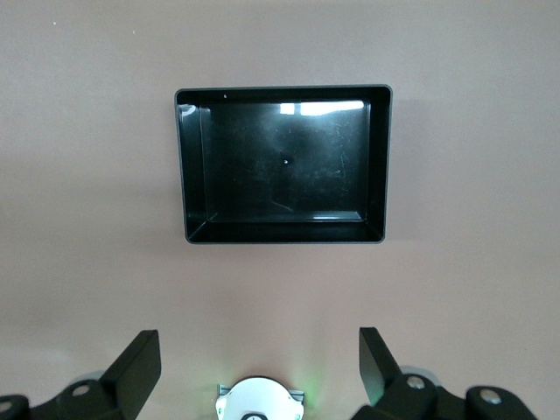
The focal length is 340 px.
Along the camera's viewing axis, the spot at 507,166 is 59.7 cm out.
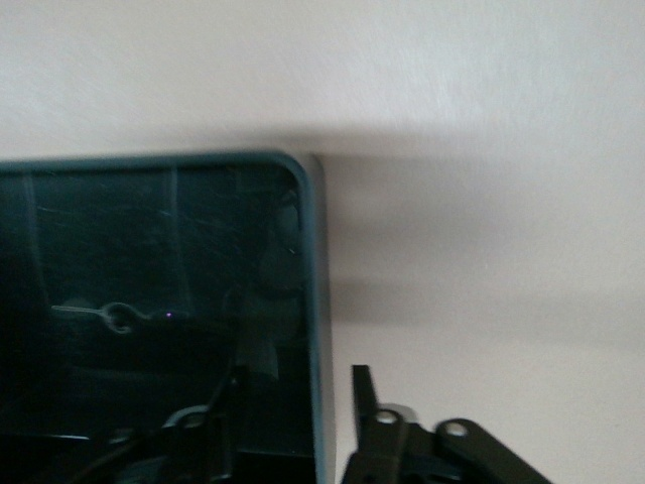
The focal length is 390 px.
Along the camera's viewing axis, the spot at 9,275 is 26.2 cm out.
